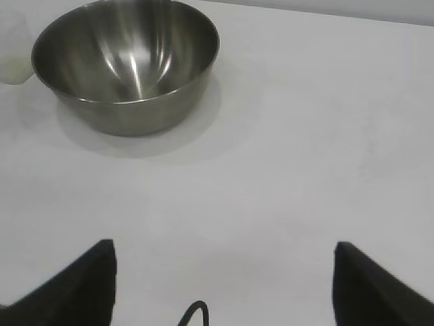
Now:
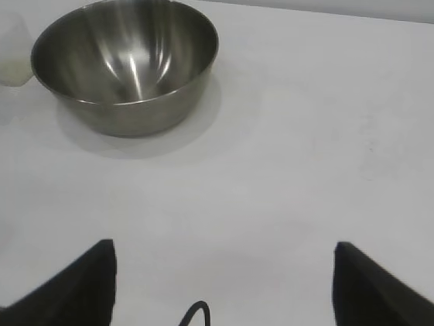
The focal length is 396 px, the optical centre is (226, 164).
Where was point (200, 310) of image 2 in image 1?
[199, 309]
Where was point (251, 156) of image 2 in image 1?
[251, 156]
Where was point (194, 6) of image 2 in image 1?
[195, 6]
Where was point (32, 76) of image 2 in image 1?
[33, 74]
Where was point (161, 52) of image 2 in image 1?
[161, 51]
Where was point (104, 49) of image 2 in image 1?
[105, 47]
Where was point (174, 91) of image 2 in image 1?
[174, 91]
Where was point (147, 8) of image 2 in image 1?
[148, 8]
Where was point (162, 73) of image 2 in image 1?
[163, 73]
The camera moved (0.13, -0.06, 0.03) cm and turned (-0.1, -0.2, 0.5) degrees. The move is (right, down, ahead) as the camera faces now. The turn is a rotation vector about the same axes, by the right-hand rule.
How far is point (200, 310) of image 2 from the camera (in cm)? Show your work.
In image 1: (199, 309)
Lens distortion: small
With the camera's turn undone = (199, 309) rotated by (0.1, 0.2, -0.5) degrees = (202, 308)
Shift in x = 202 - 200 = 2 px, too small to triangulate
Estimated depth ≈ 33.4 cm
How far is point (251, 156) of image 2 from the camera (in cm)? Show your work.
In image 1: (251, 156)
Lens distortion: small
With the camera's turn undone = (251, 156) rotated by (0.1, 0.2, -0.5) degrees = (252, 155)
Shift in x = 252 - 251 = 1 px, too small to triangulate
Estimated depth ≈ 44.7 cm
